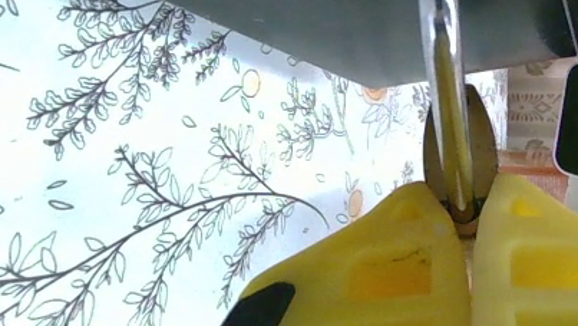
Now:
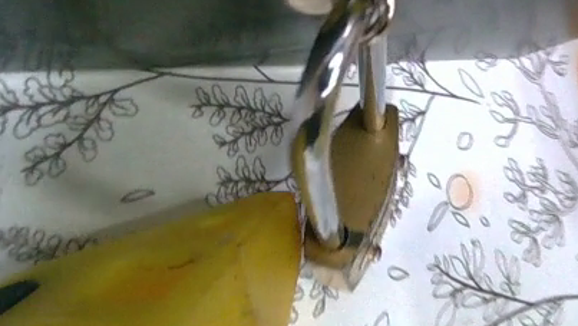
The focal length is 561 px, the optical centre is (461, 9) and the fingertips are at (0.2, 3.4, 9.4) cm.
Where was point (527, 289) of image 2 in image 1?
[274, 180]
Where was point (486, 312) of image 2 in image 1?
[241, 183]
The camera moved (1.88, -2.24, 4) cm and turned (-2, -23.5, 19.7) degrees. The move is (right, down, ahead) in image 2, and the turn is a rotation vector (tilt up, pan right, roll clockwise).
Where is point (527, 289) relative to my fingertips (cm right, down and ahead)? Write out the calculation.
Same point in image 1: (274, 180)
Lens distortion: small
Without the rotation = (274, 180) rotated by (2, 23.5, -19.7) degrees = (569, 167)
Shift in y = 167 - 289 = -122 px
Pixels from centre = 167 - 9 = 158 px
Depth = (focal length · move down - pixels from centre · move ahead) / shift = (561 · (-2.24) - 158 · 4) / (-122) = (-1256.64 - 632) / (-122) = -1888.64 / (-122) = 15.5 cm
Right of the camera = (x - centre x) · depth / focal length = (527 - 461) · 15.5 / 561 = 1.8 cm
Down from the camera = (y - centre y) · depth / focal length = (289 - 9) · 15.5 / 561 = 7.7 cm
Offset = (right, down, depth) - fingertips = (1.8, 7.7, 15.5) - (0.2, 3.4, 9.4) = (1.6, 4.3, 6.1) cm
Would the fingertips close on that exact spot? no
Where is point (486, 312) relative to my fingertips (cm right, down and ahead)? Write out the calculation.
Same point in image 1: (241, 183)
Lens distortion: small
Without the rotation = (241, 183) rotated by (2, 23.5, -19.7) degrees = (541, 176)
Shift in y = 176 - 312 = -136 px
Pixels from centre = 176 - 9 = 167 px
Depth = (focal length · move down - pixels from centre · move ahead) / shift = (561 · (-2.24) - 167 · 4) / (-136) = (-1256.64 - 668) / (-136) = -1924.64 / (-136) = 14.2 cm
Right of the camera = (x - centre x) · depth / focal length = (486 - 461) · 14.2 / 561 = 0.6 cm
Down from the camera = (y - centre y) · depth / focal length = (312 - 9) · 14.2 / 561 = 7.7 cm
Offset = (right, down, depth) - fingertips = (0.6, 7.7, 14.2) - (0.2, 3.4, 9.4) = (0.4, 4.3, 4.8) cm
Would the fingertips close on that exact spot? no
